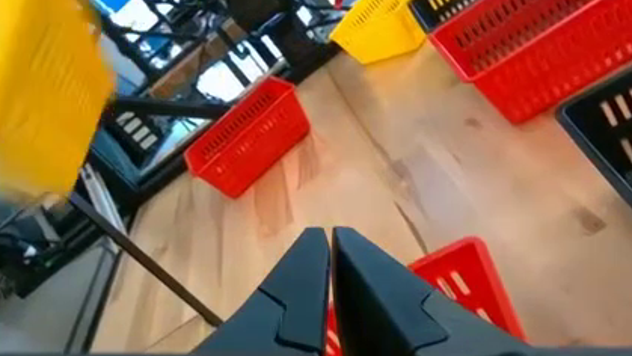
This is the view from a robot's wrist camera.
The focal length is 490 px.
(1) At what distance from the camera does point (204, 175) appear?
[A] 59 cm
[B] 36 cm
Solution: A
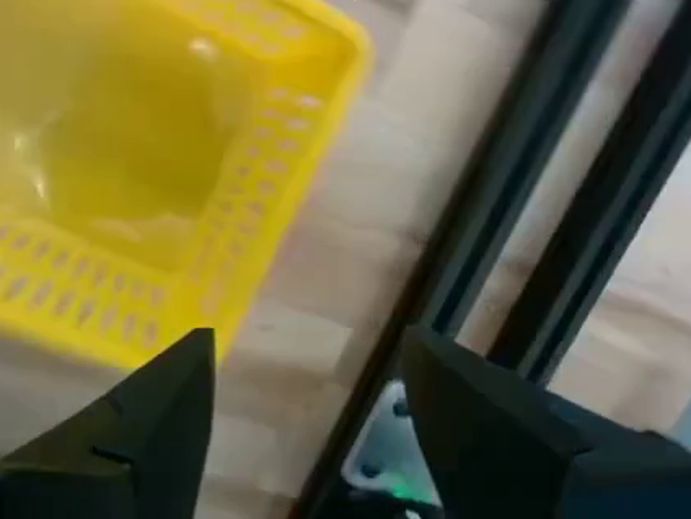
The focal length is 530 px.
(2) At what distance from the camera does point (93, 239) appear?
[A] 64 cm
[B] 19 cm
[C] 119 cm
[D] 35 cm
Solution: B
